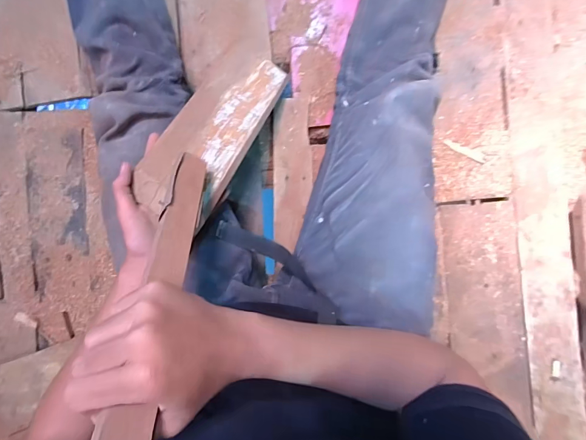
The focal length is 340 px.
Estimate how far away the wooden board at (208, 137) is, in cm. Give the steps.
Endpoints: (261, 58), (153, 220)
Actual size ≈ 27.5 cm
Size in pixels = √((261 - 153)² + (220 - 58)²) = 195 px
Distance from the camera = focal length · actual size / size in pixels = 340 · 27.5 / 195 = 47.9 cm
